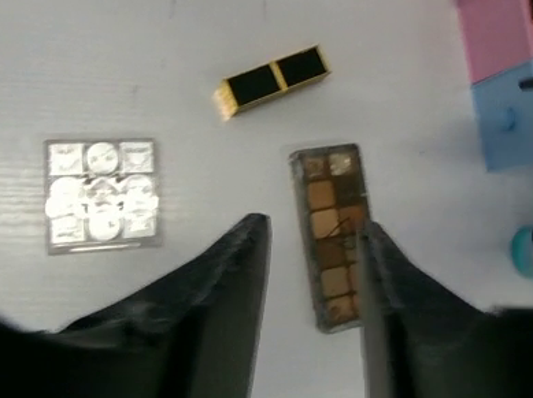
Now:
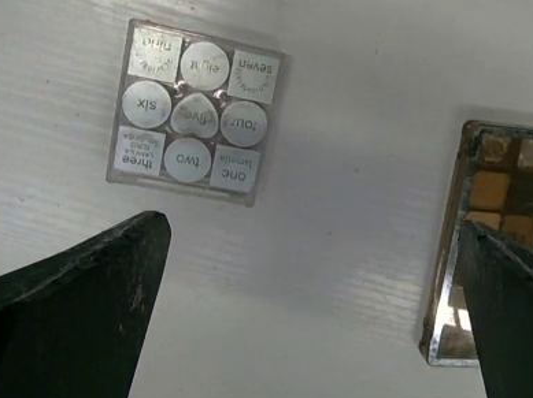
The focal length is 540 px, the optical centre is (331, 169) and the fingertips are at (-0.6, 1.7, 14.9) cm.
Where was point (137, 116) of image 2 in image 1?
[62, 203]
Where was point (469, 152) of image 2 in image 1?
[298, 173]
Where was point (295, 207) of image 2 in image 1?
[191, 240]
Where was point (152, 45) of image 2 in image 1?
[63, 153]
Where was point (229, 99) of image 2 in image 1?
[124, 175]
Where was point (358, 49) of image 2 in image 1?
[203, 125]
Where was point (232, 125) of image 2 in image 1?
[130, 192]
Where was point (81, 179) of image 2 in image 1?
[27, 260]
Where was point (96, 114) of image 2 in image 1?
[31, 210]
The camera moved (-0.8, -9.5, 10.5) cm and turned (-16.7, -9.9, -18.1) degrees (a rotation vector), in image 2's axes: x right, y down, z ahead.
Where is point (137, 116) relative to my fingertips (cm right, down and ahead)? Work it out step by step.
Same point in image 1: (62, 203)
Lens distortion: small
Without the rotation = (62, 203) rotated by (16.7, 9.9, 18.1) degrees = (187, -22)
Shift in y = -22 − 116 = -138 px
Pixels from centre = -22 − 169 = -191 px
Depth = (focal length × move down − pixels from centre × move ahead) ÷ shift = (540 × (-9.5) − (-191) × 10.5) ÷ (-138) = (-5130 − (-2005.5)) ÷ (-138) = -3124.5 ÷ (-138) = 22.6 cm
Right of the camera = (x − centre x) × depth ÷ focal length = (137 − 331) × 22.6 ÷ 540 = -8.1 cm
Down from the camera = (y − centre y) × depth ÷ focal length = (116 − 169) × 22.6 ÷ 540 = -2.2 cm
Offset = (right, down, depth) − fingertips = (-8.1, -2.2, 22.6) − (-0.6, 1.7, 14.9) = (-7.5, -3.9, 7.7) cm
Between the fingers? no
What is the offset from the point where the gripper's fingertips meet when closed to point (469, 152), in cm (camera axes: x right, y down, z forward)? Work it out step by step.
Same point in image 1: (298, 173)
Lens distortion: small
Without the rotation = (298, 173) rotated by (16.7, 9.9, 18.1) degrees = (417, 17)
Shift in y = 17 − 152 = -135 px
Pixels from centre = 17 − 169 = -152 px
Depth = (focal length × move down − pixels from centre × move ahead) ÷ shift = (540 × (-9.5) − (-152) × 10.5) ÷ (-135) = (-5130 − (-1596)) ÷ (-135) = -3534 ÷ (-135) = 26.2 cm
Right of the camera = (x − centre x) × depth ÷ focal length = (469 − 331) × 26.2 ÷ 540 = 6.7 cm
Down from the camera = (y − centre y) × depth ÷ focal length = (152 − 169) × 26.2 ÷ 540 = -0.8 cm
Offset = (right, down, depth) − fingertips = (6.7, -0.8, 26.2) − (-0.6, 1.7, 14.9) = (7.3, -2.5, 11.3) cm
Between the fingers? no
